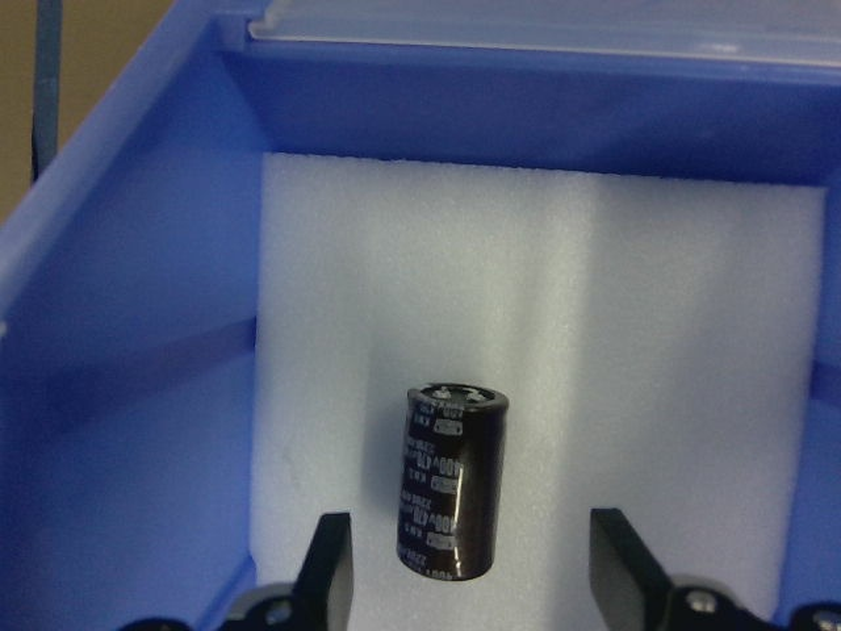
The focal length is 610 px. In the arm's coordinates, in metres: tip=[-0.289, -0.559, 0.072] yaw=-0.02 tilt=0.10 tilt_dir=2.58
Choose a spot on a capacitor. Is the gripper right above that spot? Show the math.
Capacitor: pixel (454, 439)
Going straight down, the gripper lands at: (470, 510)
Offset right in the image: about -0.004 m
Offset up in the image: about 0.022 m
Image right, in the arm's axes = (cos(yaw), sin(yaw)) = (cos(-0.02), sin(-0.02)) = (1.000, -0.020)
Image up, in the arm's axes = (-sin(yaw), cos(yaw)) = (0.020, 1.000)
Move = offset right * image right + offset up * image up = -0.004 * (1.000, -0.020) + 0.022 * (0.020, 1.000) = (-0.004, 0.022) m
Goal = tip + move = (-0.289, -0.559) + (-0.004, 0.022) = (-0.293, -0.537) m
Distance to move = sqrt((-0.004)^2 + 0.022^2) = 0.022 m
Lined up (within 0.02 m)? 0.022 >= 0.02, so no
